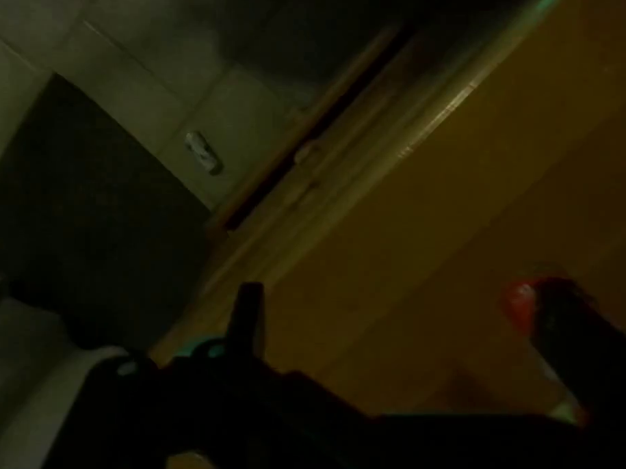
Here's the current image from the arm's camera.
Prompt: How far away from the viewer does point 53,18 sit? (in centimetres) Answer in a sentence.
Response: Seen from the camera, point 53,18 lies at a depth of 110.4 centimetres.

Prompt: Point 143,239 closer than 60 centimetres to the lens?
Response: Nope

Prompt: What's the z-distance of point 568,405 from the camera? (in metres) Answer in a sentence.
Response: Relative to the camera, point 568,405 sits at a depth of 0.404 metres.

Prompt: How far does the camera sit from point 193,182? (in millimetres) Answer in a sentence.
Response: Point 193,182 has a depth from the camera of 1223 millimetres.

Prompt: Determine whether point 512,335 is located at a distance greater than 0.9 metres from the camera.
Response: Nope

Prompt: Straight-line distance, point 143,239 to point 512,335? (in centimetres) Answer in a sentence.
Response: The distance separating point 143,239 and point 512,335 is roughly 102.8 centimetres.

